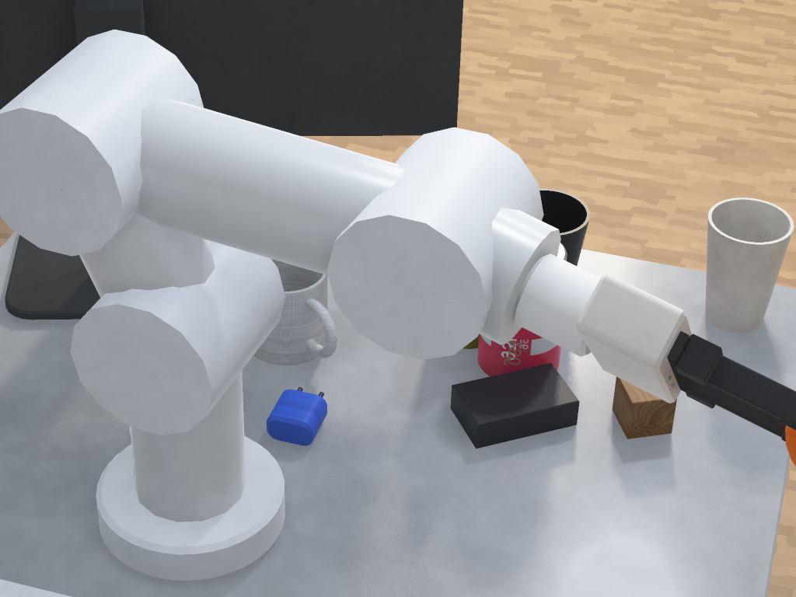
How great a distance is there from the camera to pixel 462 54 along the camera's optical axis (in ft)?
10.745

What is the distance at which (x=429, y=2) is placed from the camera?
143.8cm

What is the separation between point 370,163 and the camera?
3.635 feet

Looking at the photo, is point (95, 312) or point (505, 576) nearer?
point (95, 312)

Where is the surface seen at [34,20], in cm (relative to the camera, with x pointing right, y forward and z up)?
(-30.8, 142.9, 23.6)

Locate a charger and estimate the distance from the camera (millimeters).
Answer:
(297, 417), 1374 millimeters

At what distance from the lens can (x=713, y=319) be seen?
1529mm

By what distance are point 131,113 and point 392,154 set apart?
1880 millimetres

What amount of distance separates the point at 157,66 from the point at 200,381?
214 mm

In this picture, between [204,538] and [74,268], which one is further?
[74,268]

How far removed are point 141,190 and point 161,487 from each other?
25.4 centimetres

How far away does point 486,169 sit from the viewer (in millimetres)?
1108

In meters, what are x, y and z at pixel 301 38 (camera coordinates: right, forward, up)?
(-0.083, 1.452, 0.224)

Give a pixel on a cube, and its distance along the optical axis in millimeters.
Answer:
(641, 411), 1386 millimeters

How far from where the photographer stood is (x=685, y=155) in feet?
9.792

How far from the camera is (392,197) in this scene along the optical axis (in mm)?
1075

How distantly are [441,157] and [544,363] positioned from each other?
37.4 centimetres

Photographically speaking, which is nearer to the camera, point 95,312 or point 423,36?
point 95,312

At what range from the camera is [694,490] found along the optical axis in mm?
1353
